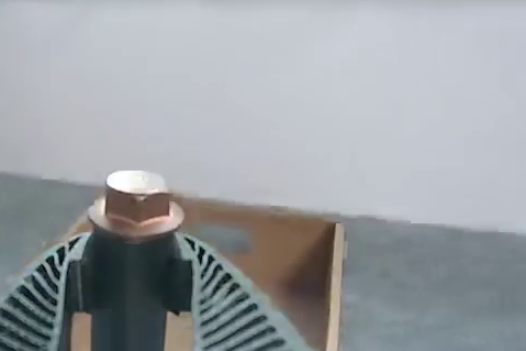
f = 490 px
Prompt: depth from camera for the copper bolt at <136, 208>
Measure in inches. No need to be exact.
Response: The depth is 4 in.

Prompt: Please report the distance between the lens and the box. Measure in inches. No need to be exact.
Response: Somewhere near 15 in.

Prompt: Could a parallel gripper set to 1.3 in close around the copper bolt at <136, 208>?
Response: yes

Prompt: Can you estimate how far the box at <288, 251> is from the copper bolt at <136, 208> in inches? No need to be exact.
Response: I get 11 in.

